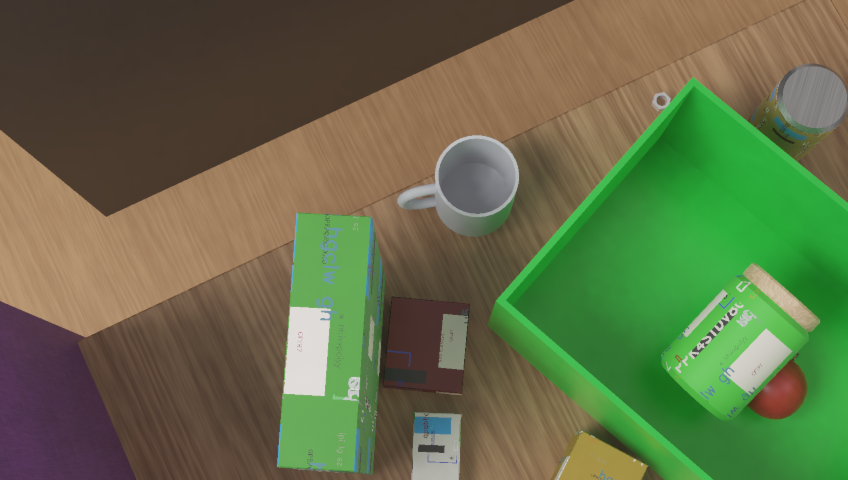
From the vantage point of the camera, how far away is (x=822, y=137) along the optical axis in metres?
1.166

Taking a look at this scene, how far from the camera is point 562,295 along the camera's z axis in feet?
4.047

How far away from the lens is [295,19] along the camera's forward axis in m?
1.543

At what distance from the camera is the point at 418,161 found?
193.5cm

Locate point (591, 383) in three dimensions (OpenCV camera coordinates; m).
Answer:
(0.138, 0.118, 1.051)

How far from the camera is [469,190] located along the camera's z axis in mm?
1253

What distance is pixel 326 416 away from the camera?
3.046ft

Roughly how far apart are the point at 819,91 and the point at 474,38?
2.790 ft

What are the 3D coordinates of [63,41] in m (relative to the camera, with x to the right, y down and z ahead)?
(-0.372, -0.205, 1.315)

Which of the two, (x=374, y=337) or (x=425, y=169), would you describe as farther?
(x=425, y=169)

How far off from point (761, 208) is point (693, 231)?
2.71 inches

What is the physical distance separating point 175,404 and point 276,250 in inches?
6.94

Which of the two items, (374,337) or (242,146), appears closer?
(374,337)

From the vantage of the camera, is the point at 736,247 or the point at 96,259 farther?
the point at 96,259

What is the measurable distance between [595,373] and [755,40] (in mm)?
376

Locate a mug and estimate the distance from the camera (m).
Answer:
(470, 186), 1.253 m

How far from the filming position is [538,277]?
1.237 m

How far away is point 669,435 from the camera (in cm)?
120.8
